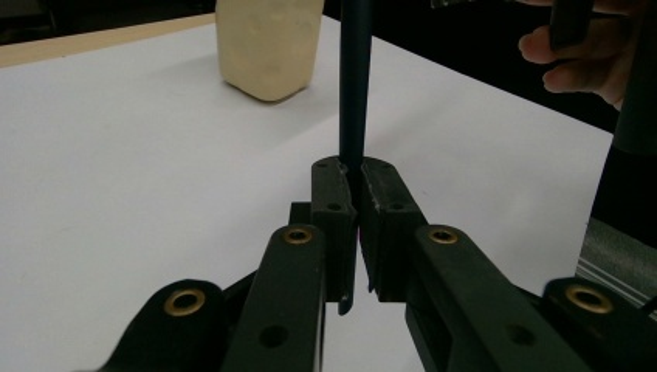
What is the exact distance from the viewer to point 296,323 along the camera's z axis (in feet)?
0.167

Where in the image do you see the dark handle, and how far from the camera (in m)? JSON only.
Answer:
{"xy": [355, 93], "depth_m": 0.084}

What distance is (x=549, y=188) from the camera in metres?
0.319

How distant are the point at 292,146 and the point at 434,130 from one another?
0.522 feet

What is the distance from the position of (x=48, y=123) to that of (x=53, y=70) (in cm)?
9.6

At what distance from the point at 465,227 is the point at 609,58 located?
0.139 meters

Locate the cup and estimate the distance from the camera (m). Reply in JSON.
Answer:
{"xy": [267, 47], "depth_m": 0.300}

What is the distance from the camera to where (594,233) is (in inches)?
45.17

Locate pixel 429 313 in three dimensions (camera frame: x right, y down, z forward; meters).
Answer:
(0.022, 0.028, 0.072)

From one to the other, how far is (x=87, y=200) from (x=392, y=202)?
0.229 meters

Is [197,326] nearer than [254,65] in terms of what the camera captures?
Yes

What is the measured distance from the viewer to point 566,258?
25.6cm

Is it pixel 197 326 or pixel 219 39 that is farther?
pixel 219 39

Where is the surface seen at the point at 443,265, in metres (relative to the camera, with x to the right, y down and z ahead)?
(0.022, 0.015, 0.064)

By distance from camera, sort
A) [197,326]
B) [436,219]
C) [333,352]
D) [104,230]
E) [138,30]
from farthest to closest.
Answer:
[138,30], [436,219], [104,230], [333,352], [197,326]

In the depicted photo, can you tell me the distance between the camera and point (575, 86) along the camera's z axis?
0.594 ft

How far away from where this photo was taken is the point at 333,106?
0.365m

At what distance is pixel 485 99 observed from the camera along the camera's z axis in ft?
1.433

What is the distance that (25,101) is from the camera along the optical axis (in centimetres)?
29.1
